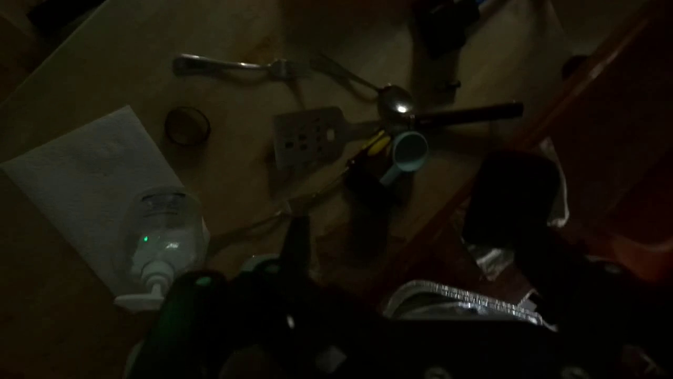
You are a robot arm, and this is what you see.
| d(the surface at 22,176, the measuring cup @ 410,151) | 0.582 meters |
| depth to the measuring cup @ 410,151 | 0.687 meters |
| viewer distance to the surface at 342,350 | 0.083 meters |
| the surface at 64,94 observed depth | 0.510 meters |
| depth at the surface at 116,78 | 0.524 meters |
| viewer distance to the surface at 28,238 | 0.550 meters |
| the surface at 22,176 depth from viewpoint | 0.522 meters |
